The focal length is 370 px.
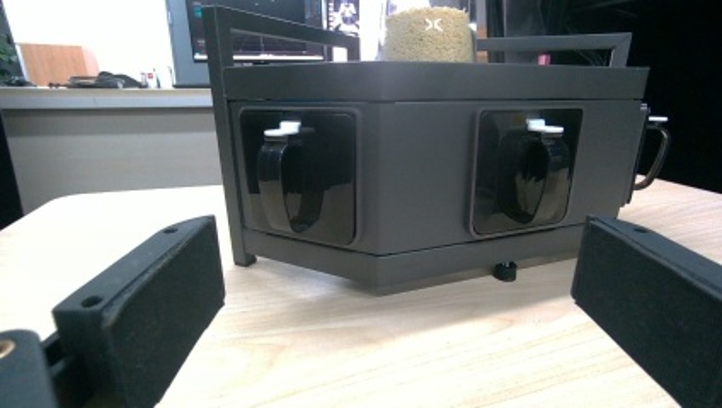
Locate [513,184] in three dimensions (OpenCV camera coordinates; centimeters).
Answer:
(8.7, -1.2, 21.2)

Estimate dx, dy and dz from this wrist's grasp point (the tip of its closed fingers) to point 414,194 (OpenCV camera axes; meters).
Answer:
(0.019, -0.013, 0.083)

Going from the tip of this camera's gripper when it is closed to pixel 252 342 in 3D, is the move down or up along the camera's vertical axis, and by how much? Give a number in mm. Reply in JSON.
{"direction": "down", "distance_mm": 58}

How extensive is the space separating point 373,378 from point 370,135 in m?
0.11

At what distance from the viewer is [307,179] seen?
193mm

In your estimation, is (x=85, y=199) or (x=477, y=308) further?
(x=85, y=199)

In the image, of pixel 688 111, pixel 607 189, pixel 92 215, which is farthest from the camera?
pixel 688 111

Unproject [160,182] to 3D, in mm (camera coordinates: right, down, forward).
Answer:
(-804, -90, 1482)

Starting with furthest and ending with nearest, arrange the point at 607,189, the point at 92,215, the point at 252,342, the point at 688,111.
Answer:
the point at 688,111 → the point at 92,215 → the point at 607,189 → the point at 252,342

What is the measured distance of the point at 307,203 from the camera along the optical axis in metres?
0.20

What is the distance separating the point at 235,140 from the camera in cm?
21.8

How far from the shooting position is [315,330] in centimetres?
18.4

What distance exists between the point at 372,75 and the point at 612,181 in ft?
0.62

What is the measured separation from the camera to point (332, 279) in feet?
0.78

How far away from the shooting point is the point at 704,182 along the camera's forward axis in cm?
113.6

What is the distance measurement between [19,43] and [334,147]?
3.88 meters

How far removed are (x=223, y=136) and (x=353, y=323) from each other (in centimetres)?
13.2

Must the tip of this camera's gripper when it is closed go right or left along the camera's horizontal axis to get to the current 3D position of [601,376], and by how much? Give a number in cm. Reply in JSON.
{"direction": "right", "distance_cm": 9.0}

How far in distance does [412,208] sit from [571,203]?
11.7cm

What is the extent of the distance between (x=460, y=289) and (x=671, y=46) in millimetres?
1463

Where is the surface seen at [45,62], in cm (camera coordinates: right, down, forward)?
(-237.5, -107.7, 276.4)

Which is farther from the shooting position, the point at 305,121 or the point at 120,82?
the point at 120,82

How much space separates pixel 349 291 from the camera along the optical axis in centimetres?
22.2

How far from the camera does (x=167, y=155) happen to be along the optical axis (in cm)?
145.9

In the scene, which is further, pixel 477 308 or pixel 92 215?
pixel 92 215

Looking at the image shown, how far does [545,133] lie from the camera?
19.7 centimetres

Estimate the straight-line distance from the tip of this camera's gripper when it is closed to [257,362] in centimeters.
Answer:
9.5
